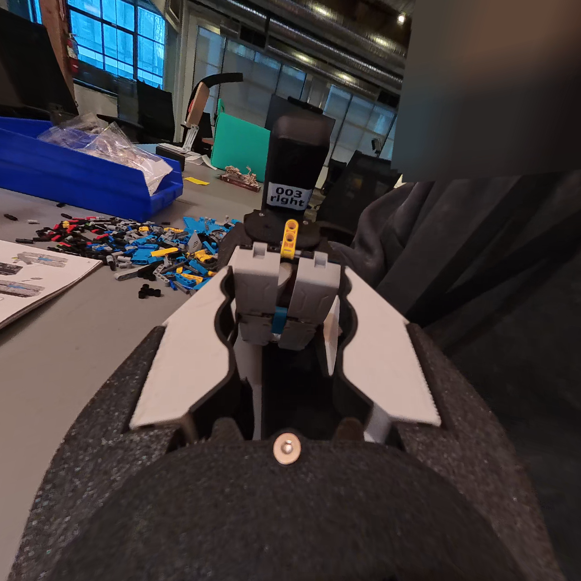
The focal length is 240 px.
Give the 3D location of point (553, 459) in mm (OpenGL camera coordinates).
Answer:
(157, -101, -145)

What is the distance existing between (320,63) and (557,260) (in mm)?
6650

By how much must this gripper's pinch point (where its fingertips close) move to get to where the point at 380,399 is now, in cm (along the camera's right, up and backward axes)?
(2.4, -4.4, 8.7)

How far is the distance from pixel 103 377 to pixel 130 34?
23.481 ft

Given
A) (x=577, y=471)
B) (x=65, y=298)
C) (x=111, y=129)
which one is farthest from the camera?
(x=111, y=129)

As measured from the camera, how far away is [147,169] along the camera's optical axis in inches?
19.20

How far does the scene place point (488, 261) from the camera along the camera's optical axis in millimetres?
206

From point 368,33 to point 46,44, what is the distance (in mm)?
4583

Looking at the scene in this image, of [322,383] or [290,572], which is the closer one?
[290,572]

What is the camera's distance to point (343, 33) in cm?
389.7

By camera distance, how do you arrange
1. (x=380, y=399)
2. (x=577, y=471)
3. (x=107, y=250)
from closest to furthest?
1. (x=380, y=399)
2. (x=577, y=471)
3. (x=107, y=250)

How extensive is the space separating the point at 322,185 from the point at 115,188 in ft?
15.89

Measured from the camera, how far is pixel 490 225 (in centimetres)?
19.8

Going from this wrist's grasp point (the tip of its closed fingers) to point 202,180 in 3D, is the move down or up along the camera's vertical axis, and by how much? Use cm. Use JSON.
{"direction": "up", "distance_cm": 42.8}

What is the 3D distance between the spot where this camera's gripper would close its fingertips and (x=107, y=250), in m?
0.35

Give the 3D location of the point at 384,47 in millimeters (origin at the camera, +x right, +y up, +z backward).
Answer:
(1526, 3950, -3960)

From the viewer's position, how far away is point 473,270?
0.22m

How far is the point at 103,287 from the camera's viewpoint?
30.4 centimetres

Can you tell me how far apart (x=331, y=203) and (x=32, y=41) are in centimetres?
167.4

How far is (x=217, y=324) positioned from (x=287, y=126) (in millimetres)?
155

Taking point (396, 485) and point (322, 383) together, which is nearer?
point (396, 485)

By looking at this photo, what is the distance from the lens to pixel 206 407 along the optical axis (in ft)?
0.21

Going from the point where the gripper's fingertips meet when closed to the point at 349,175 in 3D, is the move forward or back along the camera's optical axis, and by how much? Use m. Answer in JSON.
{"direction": "forward", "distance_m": 1.279}

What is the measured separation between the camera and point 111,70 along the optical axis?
464.7cm

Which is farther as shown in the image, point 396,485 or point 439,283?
point 439,283

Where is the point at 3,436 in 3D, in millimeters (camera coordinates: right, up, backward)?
(-189, -96, -161)

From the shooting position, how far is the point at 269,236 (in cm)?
21.6
